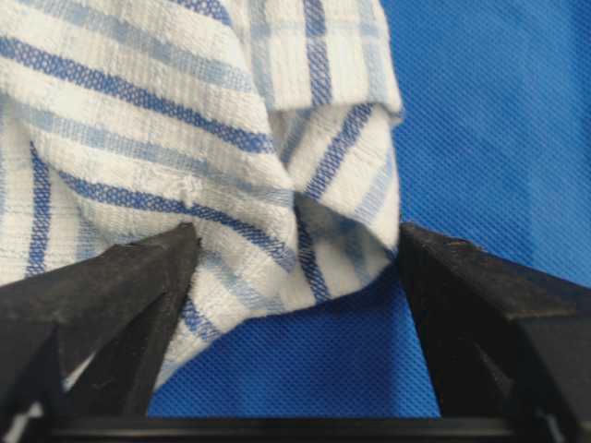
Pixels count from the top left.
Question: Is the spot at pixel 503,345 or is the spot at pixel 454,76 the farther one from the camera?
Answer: The spot at pixel 454,76.

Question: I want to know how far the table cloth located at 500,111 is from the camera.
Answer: 0.161 meters.

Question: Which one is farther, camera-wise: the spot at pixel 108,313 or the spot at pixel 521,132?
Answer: The spot at pixel 521,132.

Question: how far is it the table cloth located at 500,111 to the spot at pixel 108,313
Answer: 0.116 meters.

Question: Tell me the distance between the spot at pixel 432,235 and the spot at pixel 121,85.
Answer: 0.084 meters.

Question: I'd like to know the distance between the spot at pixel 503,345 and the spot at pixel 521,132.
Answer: 0.086 meters.

